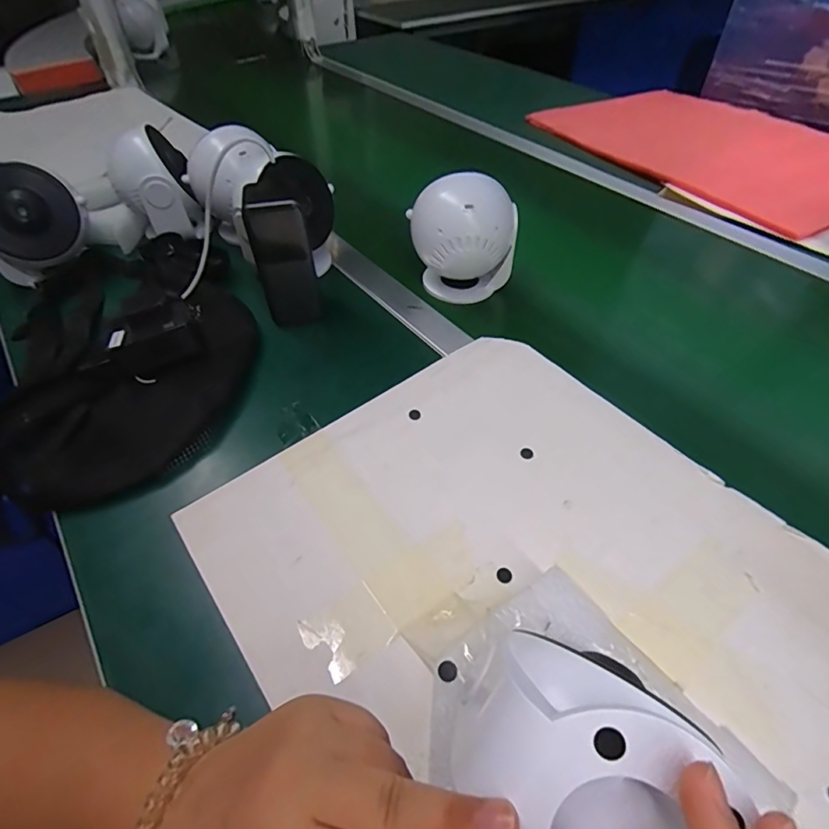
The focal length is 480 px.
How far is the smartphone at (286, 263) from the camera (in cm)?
46.1
